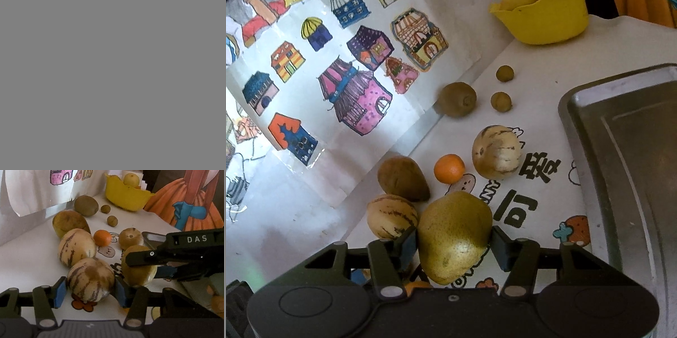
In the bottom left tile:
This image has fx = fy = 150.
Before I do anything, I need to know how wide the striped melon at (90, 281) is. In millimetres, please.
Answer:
45
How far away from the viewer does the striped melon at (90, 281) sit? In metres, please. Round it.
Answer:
0.13
